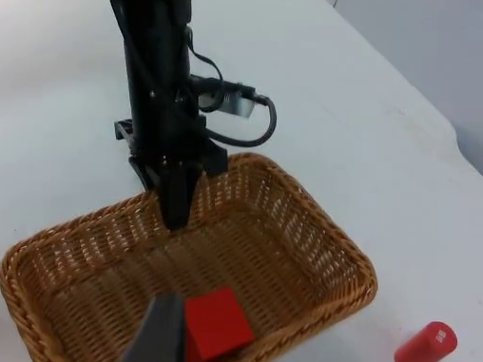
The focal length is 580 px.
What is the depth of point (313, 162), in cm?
69.9
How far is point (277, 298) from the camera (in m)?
0.56
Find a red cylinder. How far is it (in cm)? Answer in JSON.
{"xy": [435, 342], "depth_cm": 50.1}
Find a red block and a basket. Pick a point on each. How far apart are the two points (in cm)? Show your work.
Red block: at (215, 319), depth ≈ 47.1 cm
Basket: at (78, 283), depth ≈ 53.2 cm
Offset across the image ≈ 12.3 cm
Depth offset = 53.2 - 47.1 = 6.1 cm
Straight-line distance = sqrt(offset across the image^2 + depth offset^2) = sqrt(12.3^2 + 6.1^2) = 13.7 cm
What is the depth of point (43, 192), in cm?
59.9
